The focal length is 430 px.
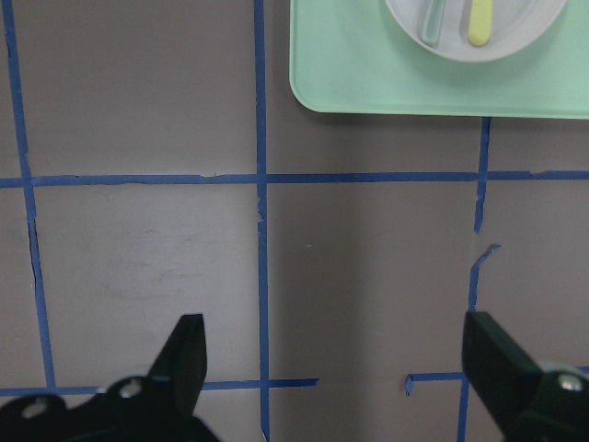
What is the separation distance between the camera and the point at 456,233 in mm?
472

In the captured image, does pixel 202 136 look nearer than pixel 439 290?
Yes

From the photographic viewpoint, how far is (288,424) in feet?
1.653

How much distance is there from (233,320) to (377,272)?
0.551 ft

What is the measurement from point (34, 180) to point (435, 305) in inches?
17.54

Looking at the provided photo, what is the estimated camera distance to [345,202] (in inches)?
18.03

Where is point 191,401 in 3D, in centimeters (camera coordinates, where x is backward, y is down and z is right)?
(-12.7, 5.4, -3.3)

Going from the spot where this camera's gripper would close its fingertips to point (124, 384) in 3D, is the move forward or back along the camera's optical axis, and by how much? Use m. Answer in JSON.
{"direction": "back", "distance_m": 0.060}

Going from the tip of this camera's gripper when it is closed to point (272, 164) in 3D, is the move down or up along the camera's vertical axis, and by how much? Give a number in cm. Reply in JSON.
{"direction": "up", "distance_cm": 9.6}

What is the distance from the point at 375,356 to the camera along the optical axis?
19.46 inches

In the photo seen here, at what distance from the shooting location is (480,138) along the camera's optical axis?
0.454m

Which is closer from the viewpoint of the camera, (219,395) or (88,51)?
(88,51)

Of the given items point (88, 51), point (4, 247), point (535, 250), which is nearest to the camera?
point (88, 51)

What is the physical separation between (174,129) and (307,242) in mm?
180

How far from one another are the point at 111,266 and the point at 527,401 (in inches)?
17.02

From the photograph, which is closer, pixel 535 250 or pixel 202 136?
pixel 202 136

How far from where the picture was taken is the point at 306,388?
0.496 meters

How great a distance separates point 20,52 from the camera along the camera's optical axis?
16.16 inches

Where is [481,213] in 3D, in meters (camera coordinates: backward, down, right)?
(-0.470, -0.007, 0.196)

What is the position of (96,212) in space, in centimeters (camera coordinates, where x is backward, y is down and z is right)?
(-44.1, -0.8, -21.1)

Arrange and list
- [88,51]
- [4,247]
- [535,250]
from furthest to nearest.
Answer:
1. [535,250]
2. [4,247]
3. [88,51]

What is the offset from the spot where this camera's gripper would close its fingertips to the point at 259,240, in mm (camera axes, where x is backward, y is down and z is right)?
(-300, -16, -56)

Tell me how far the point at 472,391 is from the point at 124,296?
16.29 inches

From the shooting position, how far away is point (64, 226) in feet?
1.451

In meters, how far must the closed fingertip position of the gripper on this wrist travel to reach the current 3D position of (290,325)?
0.331

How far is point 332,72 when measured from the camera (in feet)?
1.412

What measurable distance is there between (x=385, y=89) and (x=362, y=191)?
0.106 metres
